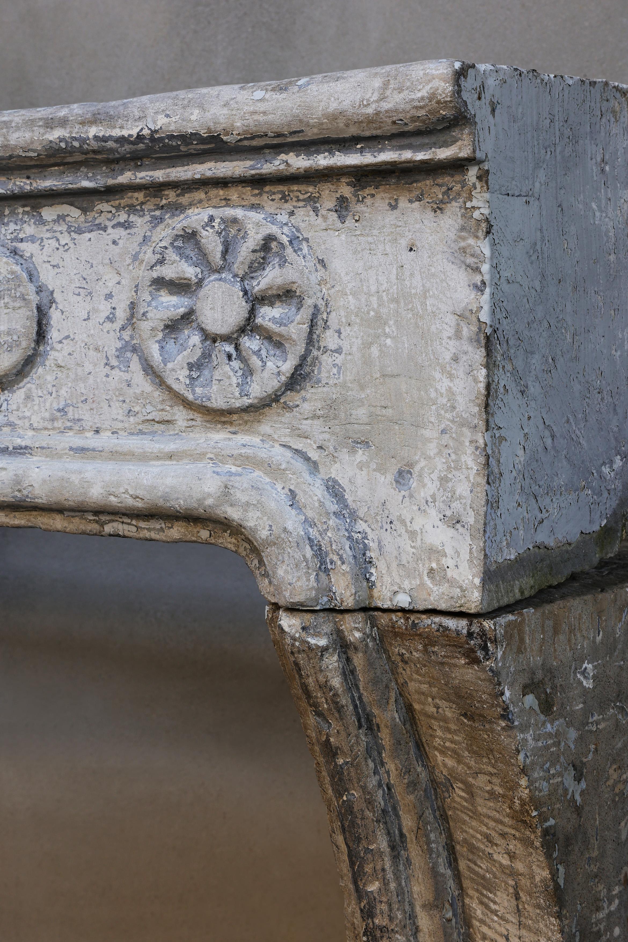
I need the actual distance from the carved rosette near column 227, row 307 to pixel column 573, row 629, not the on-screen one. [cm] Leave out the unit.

23.6

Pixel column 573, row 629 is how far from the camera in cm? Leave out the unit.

66.8

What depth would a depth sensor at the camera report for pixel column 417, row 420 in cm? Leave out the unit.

63.2

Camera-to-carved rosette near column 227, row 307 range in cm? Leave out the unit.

65.4

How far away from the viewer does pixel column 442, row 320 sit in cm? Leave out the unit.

62.1

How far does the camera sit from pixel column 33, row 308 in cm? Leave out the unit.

70.0

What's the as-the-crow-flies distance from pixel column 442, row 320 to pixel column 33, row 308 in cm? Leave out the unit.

22.3

